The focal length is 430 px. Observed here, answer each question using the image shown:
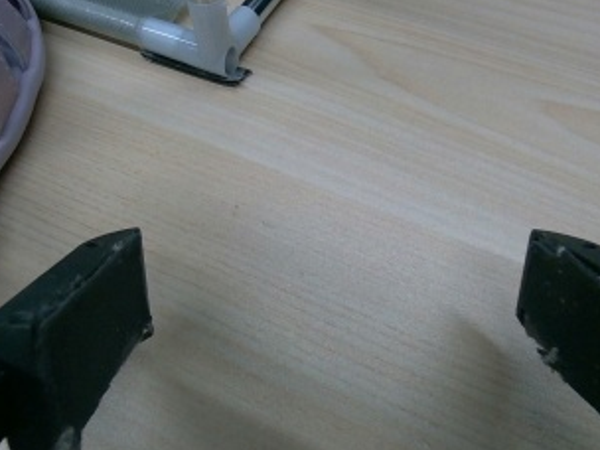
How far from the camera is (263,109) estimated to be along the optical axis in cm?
14.4

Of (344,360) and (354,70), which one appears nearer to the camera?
(344,360)

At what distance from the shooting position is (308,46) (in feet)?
0.528

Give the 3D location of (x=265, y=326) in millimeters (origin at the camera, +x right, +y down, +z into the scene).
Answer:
(-9, 26, 108)

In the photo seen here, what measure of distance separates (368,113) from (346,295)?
6.6 centimetres

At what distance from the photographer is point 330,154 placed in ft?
0.444

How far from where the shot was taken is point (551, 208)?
129mm

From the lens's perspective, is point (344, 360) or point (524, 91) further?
point (524, 91)

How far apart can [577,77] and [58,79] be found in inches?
7.37

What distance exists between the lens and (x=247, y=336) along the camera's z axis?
10.6 cm

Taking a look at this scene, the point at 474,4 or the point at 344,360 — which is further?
the point at 474,4

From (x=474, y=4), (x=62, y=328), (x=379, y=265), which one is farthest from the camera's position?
(x=474, y=4)

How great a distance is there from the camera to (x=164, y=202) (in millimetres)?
125

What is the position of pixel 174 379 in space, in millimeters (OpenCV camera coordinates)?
(-30, 37, 101)

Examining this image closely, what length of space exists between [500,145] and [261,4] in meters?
0.099

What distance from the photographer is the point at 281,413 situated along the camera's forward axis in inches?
3.86

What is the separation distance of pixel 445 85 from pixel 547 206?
5.5 centimetres

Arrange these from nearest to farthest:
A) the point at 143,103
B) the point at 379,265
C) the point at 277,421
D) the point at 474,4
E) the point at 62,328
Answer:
the point at 62,328
the point at 277,421
the point at 379,265
the point at 143,103
the point at 474,4

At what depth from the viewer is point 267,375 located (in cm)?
10.2

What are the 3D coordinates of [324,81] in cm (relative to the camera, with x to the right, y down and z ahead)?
(0.9, -5.1, 15.2)

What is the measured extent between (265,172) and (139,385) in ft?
0.222

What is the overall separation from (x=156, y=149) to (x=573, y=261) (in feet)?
0.374

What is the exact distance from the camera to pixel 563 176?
13.5 centimetres
